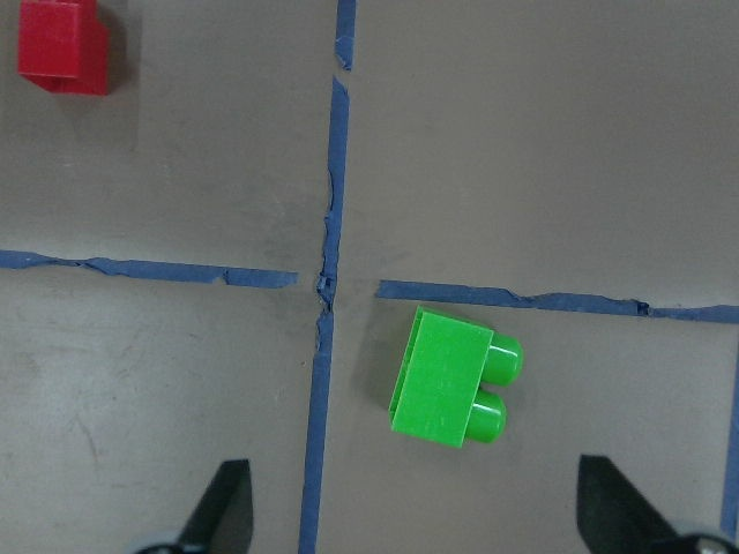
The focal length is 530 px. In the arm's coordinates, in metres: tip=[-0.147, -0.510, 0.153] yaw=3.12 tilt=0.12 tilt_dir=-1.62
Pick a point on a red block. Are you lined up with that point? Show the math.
Red block: pixel (62, 39)
Where the gripper would land: (396, 398)
Gap right in the picture ≈ -0.164 m
Gap up in the picture ≈ 0.184 m
Picture right, in the arm's axes = (cos(yaw), sin(yaw)) = (cos(3.12), sin(3.12)) = (-1.000, 0.022)
Picture up, in the arm's axes = (-sin(yaw), cos(yaw)) = (-0.022, -1.000)
Move = gap right × picture right + gap up × picture up = -0.164 × (-1.000, 0.022) + 0.184 × (-0.022, -1.000) = (0.160, -0.188) m
Target = tip + move = (-0.147, -0.510) + (0.160, -0.188) = (0.013, -0.698) m
Length of the move = √(0.160² + (-0.188)²) = 0.247 m
Lined up (within 0.02 m)? 0.247 ≥ 0.02, so no
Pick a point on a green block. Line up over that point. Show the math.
Green block: pixel (440, 404)
Where the gripper would land: (396, 398)
Gap right in the picture ≈ 0.023 m
Gap up in the picture ≈ -0.004 m
Picture right, in the arm's axes = (cos(yaw), sin(yaw)) = (cos(3.12), sin(3.12)) = (-1.000, 0.022)
Picture up, in the arm's axes = (-sin(yaw), cos(yaw)) = (-0.022, -1.000)
Move = gap right × picture right + gap up × picture up = 0.023 × (-1.000, 0.022) + (-0.004) × (-0.022, -1.000) = (-0.023, 0.005) m
Target = tip + move = (-0.147, -0.510) + (-0.023, 0.005) = (-0.170, -0.505) m
Length of the move = √((-0.023)² + 0.005²) = 0.024 m
Already lined up (within 0.02 m)? 0.024 ≥ 0.02, so no
